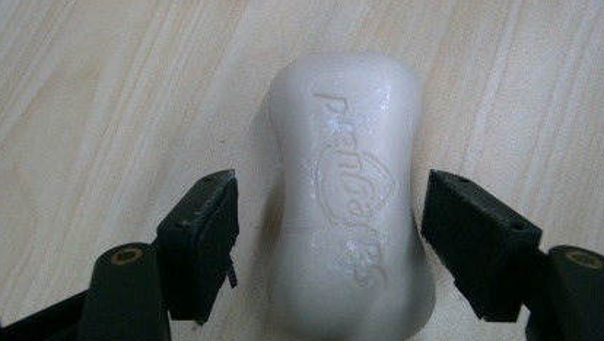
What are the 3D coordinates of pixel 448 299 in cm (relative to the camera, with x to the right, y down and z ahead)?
(5.3, 4.7, 11.4)

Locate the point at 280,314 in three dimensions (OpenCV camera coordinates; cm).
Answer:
(-0.6, 4.3, 9.4)

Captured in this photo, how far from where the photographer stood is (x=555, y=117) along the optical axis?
0.119 meters

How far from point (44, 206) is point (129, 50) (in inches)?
2.95

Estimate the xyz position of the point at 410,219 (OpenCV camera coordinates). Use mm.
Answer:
(32, 14, 93)

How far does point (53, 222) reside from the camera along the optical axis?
13.0cm

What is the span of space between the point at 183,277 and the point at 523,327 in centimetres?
10.4

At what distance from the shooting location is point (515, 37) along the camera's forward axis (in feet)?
0.409

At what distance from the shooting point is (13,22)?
0.145 m

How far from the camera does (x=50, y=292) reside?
0.415 ft

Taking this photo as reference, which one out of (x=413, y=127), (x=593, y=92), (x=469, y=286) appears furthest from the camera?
(x=593, y=92)

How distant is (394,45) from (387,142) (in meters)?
0.057

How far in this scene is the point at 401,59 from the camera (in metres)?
0.127

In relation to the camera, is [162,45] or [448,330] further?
[162,45]

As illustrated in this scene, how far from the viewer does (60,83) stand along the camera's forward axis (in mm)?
139

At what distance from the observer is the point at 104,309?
0.172ft

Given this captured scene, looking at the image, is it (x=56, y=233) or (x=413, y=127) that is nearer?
(x=413, y=127)

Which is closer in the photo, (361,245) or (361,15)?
(361,245)

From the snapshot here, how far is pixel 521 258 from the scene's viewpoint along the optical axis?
0.065 m

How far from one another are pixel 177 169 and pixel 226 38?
0.195 ft

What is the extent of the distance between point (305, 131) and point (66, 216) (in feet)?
0.357

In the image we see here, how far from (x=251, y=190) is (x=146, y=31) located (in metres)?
0.085

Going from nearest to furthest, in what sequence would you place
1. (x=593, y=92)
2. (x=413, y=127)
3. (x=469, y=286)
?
(x=469, y=286)
(x=413, y=127)
(x=593, y=92)
